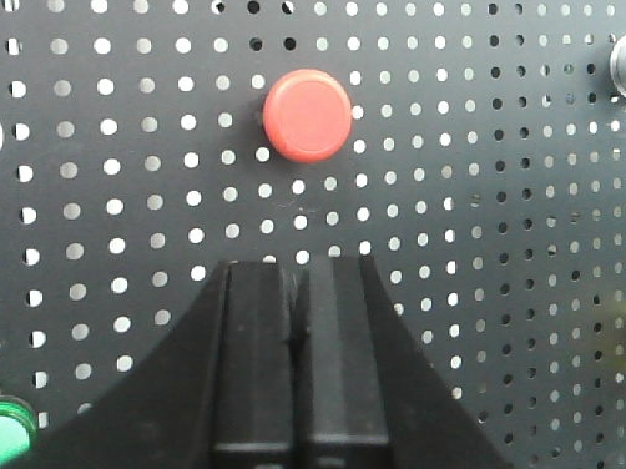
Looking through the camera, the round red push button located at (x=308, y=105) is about 24.6 centimetres away.
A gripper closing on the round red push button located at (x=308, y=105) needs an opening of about 3.7 centimetres.
